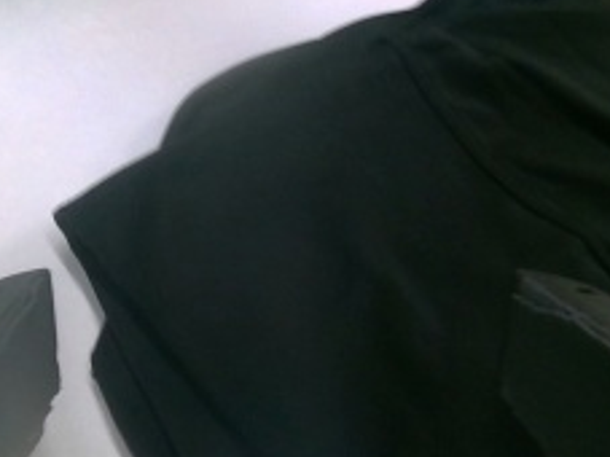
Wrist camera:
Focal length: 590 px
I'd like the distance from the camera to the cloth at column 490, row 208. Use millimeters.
173 mm
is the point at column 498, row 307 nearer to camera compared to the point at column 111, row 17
Yes
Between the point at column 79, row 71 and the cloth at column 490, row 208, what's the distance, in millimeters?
151 mm
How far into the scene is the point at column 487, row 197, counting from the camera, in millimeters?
176 mm
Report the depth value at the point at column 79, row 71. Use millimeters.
212 mm
